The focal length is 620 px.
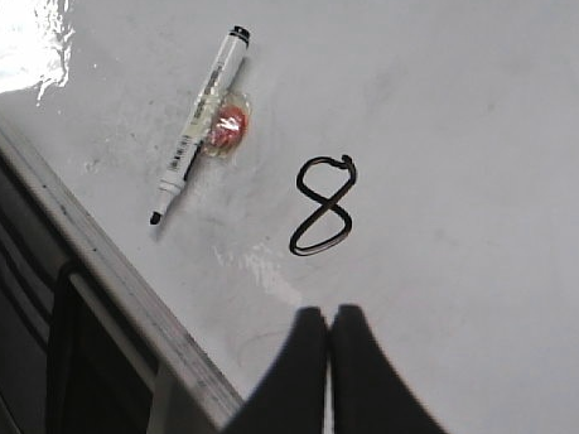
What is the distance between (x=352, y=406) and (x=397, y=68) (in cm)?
30.9

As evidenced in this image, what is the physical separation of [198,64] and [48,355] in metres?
0.332

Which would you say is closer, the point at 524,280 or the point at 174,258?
the point at 524,280

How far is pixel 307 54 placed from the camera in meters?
0.398

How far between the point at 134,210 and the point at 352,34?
18.1 centimetres

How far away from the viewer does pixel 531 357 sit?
27.2cm

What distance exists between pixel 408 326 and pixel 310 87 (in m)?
0.165

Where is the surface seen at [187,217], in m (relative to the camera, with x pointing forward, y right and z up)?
(0.390, -0.063, 0.000)

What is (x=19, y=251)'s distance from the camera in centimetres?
61.7

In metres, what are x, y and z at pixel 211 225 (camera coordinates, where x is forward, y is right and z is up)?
(0.380, -0.047, -0.005)

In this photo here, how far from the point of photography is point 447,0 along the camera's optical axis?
0.364m

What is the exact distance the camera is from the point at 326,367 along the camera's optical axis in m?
0.090

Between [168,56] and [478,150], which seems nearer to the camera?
[478,150]

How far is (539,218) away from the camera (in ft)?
0.959

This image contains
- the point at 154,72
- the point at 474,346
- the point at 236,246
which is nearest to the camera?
the point at 474,346

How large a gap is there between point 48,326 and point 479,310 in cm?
43.7

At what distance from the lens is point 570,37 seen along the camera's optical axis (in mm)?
319

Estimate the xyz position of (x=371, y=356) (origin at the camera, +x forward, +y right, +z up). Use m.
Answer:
(0.092, 0.012, -0.020)

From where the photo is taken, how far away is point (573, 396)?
259mm

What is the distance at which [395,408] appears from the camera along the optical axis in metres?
0.078

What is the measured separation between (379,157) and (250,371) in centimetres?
13.5

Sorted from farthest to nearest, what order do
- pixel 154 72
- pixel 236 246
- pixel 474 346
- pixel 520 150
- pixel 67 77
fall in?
pixel 67 77 > pixel 154 72 > pixel 236 246 > pixel 520 150 > pixel 474 346

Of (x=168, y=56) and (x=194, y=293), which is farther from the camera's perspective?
(x=168, y=56)
